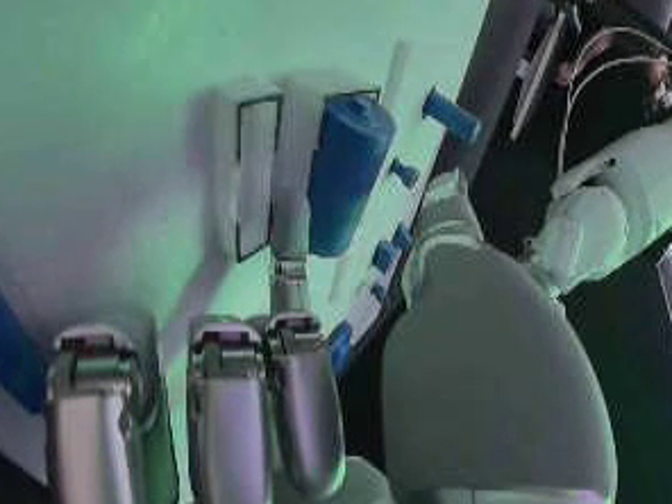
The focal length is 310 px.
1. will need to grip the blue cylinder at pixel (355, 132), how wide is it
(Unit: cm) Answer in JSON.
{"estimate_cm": 2.7}
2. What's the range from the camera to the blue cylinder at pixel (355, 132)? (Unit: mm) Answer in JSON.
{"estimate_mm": 109}
